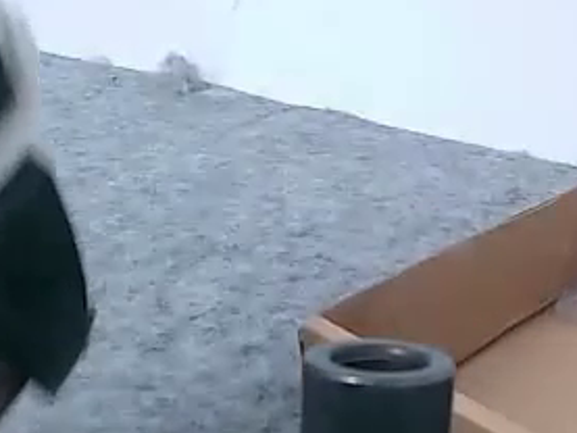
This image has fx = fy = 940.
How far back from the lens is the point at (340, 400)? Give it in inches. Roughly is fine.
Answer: 4 inches
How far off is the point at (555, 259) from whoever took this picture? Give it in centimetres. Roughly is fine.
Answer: 31 centimetres
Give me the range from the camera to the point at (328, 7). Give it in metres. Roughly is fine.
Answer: 0.51 metres
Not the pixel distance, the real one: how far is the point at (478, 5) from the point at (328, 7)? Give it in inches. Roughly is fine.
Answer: 3 inches
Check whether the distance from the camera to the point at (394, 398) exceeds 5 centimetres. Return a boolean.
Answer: true
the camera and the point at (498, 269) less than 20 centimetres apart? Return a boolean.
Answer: false
